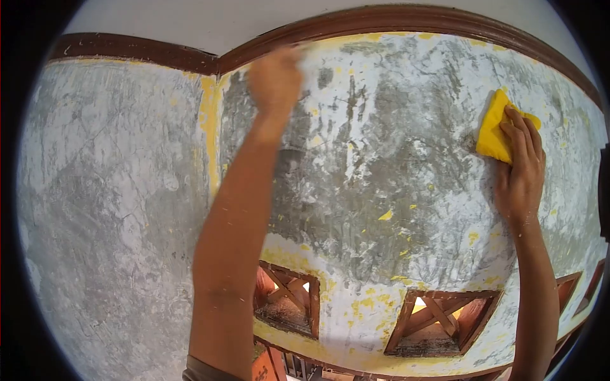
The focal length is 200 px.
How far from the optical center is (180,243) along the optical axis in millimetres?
310

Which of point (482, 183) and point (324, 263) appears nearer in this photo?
point (482, 183)

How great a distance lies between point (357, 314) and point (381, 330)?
0.06 m

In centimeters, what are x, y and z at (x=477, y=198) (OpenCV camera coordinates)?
(22.4, 0.9, 20.2)

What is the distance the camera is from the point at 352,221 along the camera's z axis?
0.28 metres

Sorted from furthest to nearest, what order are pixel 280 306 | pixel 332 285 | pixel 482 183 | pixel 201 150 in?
pixel 280 306 > pixel 201 150 > pixel 332 285 > pixel 482 183

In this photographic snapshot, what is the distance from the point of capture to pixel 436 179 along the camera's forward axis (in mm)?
227

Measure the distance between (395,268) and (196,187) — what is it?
0.40 metres

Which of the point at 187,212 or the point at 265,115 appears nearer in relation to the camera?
the point at 265,115

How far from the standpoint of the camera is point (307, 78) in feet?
0.90

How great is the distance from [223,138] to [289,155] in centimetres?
17.0

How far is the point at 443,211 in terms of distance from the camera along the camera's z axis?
0.744ft

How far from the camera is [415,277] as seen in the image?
0.26 metres

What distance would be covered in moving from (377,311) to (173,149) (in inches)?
18.77

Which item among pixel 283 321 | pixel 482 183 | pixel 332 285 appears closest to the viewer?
pixel 482 183

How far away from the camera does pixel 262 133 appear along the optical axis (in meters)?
0.23

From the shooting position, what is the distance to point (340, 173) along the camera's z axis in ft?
0.92

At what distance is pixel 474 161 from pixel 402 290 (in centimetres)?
22.6

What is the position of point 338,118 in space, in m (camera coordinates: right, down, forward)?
(0.032, -0.106, 0.269)

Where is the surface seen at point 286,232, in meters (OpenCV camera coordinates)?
(-0.051, 0.070, 0.335)

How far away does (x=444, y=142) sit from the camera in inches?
8.45

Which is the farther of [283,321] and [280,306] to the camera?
[280,306]

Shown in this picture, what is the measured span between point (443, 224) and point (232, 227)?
271 mm
